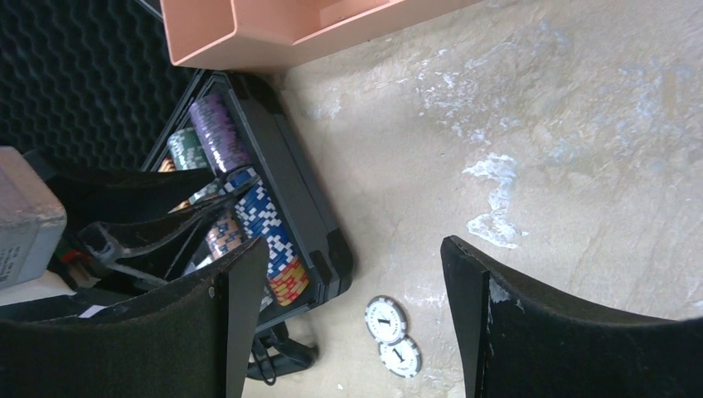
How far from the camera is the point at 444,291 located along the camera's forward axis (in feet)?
0.854

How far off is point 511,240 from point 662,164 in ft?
0.277

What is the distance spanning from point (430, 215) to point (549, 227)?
7.6 cm

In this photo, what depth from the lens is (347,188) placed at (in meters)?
0.298

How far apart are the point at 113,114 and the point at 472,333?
16.54 inches

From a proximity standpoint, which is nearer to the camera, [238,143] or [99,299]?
[99,299]

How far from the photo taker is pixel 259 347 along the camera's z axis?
0.371 metres

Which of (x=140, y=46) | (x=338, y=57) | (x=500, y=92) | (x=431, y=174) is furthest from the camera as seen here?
(x=140, y=46)

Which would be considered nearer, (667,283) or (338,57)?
(667,283)

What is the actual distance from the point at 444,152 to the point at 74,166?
0.220 m

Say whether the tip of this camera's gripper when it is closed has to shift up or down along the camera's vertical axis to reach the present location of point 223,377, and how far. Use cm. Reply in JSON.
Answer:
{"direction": "down", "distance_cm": 3.3}

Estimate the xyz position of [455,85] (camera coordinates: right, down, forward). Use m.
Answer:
(0.062, -0.076, 0.228)

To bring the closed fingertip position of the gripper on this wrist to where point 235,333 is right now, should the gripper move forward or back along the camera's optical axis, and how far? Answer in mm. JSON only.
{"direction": "back", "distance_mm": 41}

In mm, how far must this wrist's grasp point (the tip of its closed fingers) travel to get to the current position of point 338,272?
131

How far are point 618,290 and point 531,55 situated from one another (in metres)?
0.137

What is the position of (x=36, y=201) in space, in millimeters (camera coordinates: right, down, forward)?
(-120, -1, 132)

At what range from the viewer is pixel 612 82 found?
0.180m

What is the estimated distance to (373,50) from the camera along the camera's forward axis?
0.852 feet

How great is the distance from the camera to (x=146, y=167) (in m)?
0.397

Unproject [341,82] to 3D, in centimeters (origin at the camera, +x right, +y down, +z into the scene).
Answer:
(-1.3, -9.6, 28.2)

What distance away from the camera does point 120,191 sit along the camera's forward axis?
8.47 inches

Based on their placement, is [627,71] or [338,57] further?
[338,57]

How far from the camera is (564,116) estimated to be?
0.195 m

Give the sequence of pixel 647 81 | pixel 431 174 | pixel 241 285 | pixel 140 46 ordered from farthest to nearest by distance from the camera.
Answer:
pixel 140 46, pixel 431 174, pixel 647 81, pixel 241 285

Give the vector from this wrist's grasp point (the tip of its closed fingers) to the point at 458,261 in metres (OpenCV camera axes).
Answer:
(0.036, 0.004, -0.024)

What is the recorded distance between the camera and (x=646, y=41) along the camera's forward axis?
16.9 centimetres
